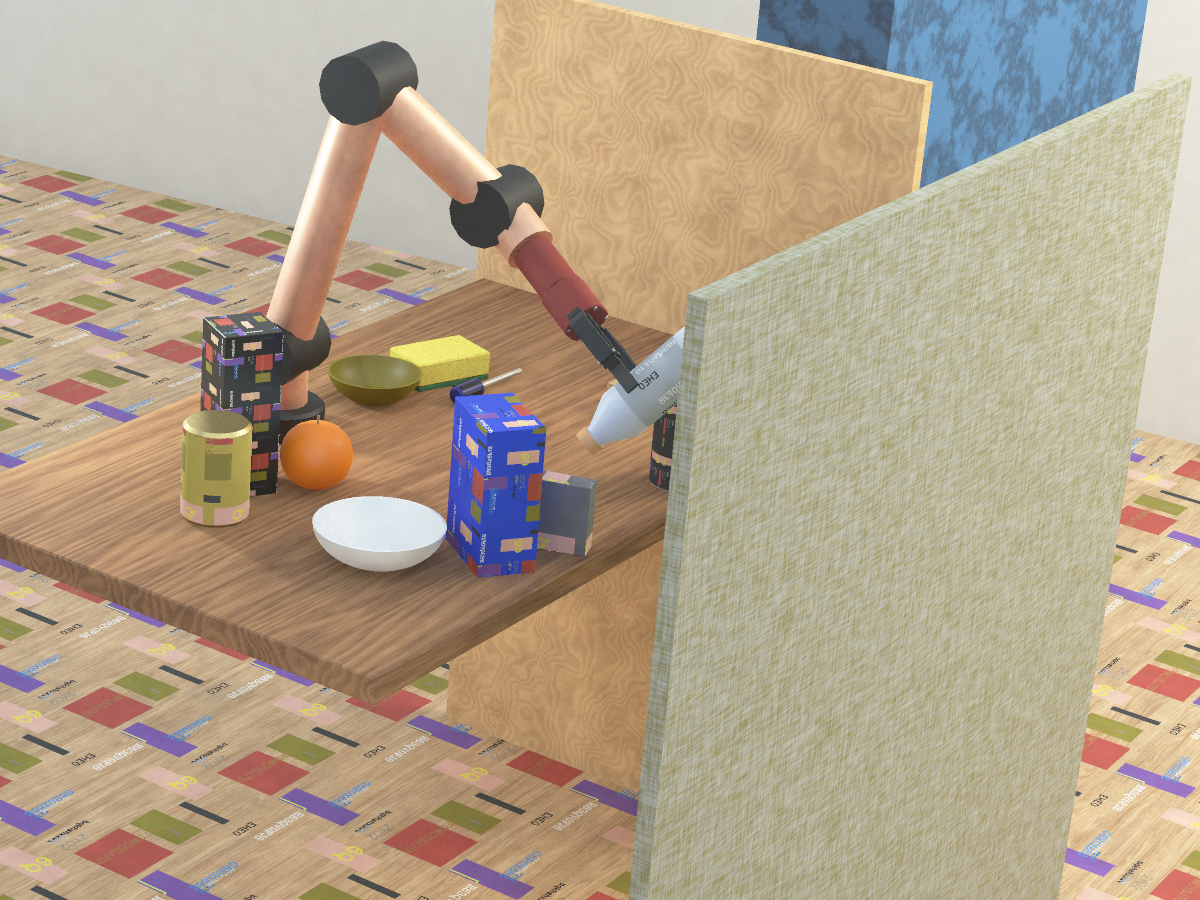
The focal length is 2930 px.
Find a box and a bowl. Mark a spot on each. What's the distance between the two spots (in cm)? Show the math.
Box: at (495, 484), depth ≈ 306.1 cm
Bowl: at (374, 378), depth ≈ 357.6 cm
Difference across the image ≈ 20.7 cm
Depth difference = 357.6 − 306.1 = 51.5 cm
Straight-line distance = √(difference across the image² + depth difference²) = √(20.7² + 51.5²) = 55.5 cm
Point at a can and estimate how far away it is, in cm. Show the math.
Location: (216, 468)
Edge pixels: (214, 527), (217, 410)
Apparent size = √((217 − 214)² + (527 − 410)²) = 117 px
True size ≈ 12.6 cm
Depth = focal length × true size / apparent size = 2930 × 12.6 / 117 = 315.5 cm
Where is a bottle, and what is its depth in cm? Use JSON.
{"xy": [641, 401], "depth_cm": 317.1}
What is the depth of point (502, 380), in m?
3.605
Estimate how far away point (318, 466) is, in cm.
323.4
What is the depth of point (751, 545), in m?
2.718
